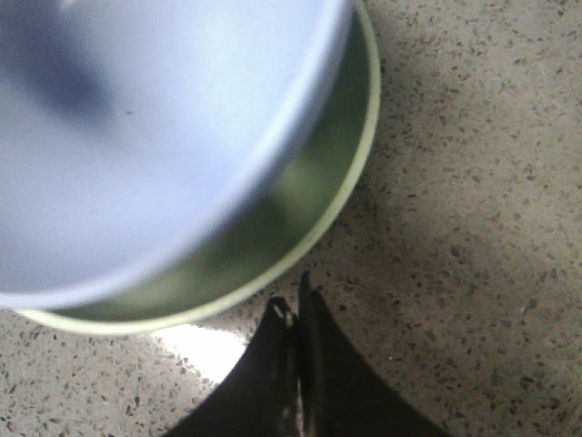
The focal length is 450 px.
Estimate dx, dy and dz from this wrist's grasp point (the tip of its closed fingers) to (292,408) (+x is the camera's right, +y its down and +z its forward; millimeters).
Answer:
(-2, 7, -29)

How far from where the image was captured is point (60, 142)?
5.79 inches

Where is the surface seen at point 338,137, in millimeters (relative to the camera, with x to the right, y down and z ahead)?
(14, -20, 123)

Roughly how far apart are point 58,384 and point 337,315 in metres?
0.103

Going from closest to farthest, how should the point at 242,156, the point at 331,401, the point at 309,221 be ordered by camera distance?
the point at 331,401 → the point at 309,221 → the point at 242,156

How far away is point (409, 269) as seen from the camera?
0.521 feet

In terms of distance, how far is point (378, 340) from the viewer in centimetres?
15.4

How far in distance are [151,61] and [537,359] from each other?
16.4 centimetres

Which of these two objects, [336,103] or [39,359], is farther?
[39,359]

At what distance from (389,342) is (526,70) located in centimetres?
11.6

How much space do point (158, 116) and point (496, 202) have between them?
0.123 m

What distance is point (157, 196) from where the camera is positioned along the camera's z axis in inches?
5.52

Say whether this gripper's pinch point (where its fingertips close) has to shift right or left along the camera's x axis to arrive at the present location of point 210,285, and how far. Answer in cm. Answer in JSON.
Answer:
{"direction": "left", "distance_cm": 2.3}

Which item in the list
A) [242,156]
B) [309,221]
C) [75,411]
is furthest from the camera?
[75,411]

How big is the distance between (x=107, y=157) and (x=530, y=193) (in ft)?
0.483

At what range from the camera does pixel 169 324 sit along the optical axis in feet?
0.343

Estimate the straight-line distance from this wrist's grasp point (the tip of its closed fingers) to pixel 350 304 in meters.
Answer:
0.046

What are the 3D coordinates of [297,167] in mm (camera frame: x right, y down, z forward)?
(3, -13, 141)

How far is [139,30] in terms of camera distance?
156mm

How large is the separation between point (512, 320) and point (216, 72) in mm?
129

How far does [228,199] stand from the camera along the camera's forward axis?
105mm

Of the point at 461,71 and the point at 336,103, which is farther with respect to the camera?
the point at 461,71

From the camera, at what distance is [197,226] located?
111 millimetres

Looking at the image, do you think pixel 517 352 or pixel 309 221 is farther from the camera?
pixel 517 352

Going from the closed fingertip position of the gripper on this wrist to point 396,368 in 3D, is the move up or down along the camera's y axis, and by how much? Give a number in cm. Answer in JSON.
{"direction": "down", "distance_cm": 2.2}

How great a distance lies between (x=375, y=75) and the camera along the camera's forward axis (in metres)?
0.117

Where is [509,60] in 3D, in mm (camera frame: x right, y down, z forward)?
(86, -57, 176)
